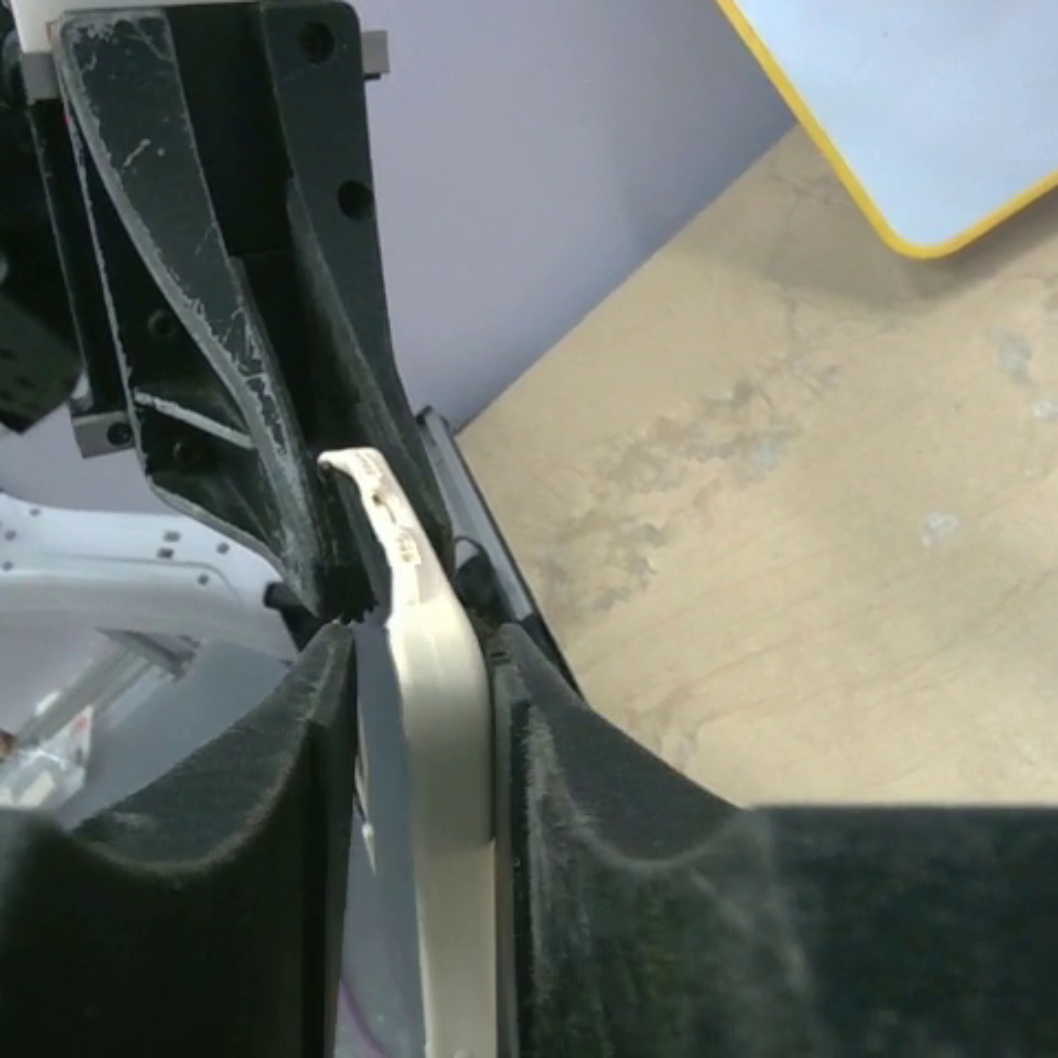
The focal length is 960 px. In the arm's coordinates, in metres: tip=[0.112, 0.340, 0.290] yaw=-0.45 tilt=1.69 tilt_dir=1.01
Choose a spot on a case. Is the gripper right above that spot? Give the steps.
Case: pixel (444, 706)
Where the gripper would land: (421, 642)
Offset right in the picture ≈ 0.012 m
Offset up in the picture ≈ -0.024 m
Picture right, in the arm's axes = (cos(yaw), sin(yaw)) = (cos(-0.45), sin(-0.45)) = (0.900, -0.435)
Picture up, in the arm's axes = (-sin(yaw), cos(yaw)) = (0.435, 0.900)
Move = offset right × picture right + offset up × picture up = 0.012 × (0.900, -0.435) + (-0.024) × (0.435, 0.900) = (0.000, -0.027) m
Target = tip + move = (0.112, 0.340) + (0.000, -0.027) = (0.112, 0.313) m
Length of the move = √(0.000² + (-0.027)²) = 0.027 m
Lined up (within 0.02 m)? 0.027 ≥ 0.02, so no
